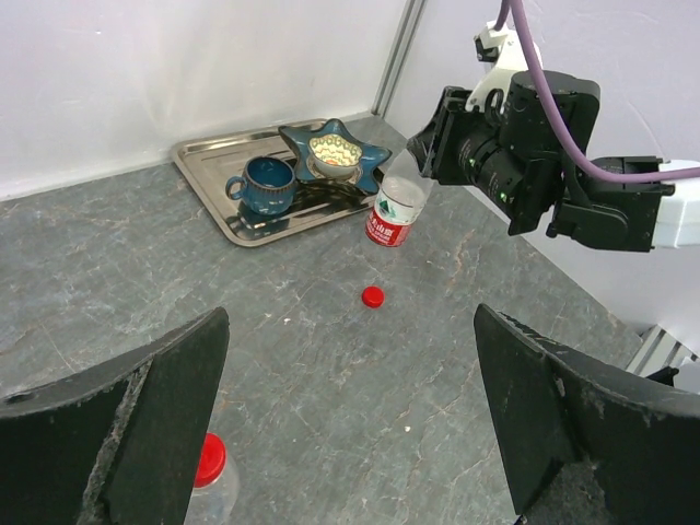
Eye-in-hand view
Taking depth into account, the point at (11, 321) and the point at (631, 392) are 0.59 metres apart.
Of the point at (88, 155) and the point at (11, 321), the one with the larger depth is the point at (88, 155).
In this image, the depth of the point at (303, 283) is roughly 0.61 metres.
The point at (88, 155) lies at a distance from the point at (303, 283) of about 0.38 metres.
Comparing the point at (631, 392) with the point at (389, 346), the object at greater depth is the point at (389, 346).
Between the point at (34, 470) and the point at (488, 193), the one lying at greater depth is the point at (488, 193).
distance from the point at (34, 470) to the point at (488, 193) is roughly 0.38 metres
